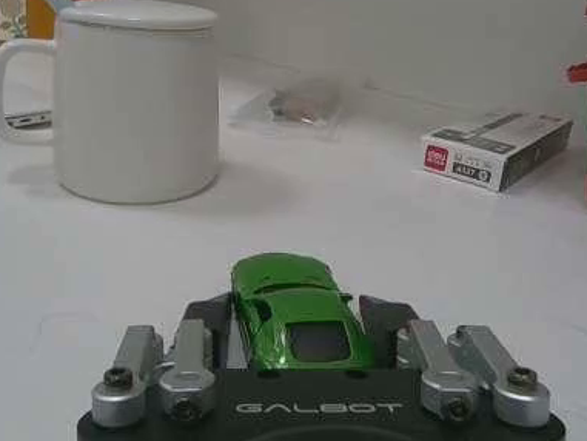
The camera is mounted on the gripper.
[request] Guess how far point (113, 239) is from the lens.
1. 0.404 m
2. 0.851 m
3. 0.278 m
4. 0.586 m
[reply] 3.
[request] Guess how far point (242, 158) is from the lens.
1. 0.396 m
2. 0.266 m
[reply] 1.
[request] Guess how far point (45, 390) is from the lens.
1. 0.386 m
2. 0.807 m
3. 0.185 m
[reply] 3.
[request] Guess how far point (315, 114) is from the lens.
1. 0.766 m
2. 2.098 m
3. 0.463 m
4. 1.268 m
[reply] 3.
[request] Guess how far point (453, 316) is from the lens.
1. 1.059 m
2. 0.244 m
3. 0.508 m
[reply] 2.
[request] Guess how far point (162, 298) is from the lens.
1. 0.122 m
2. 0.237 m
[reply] 2.
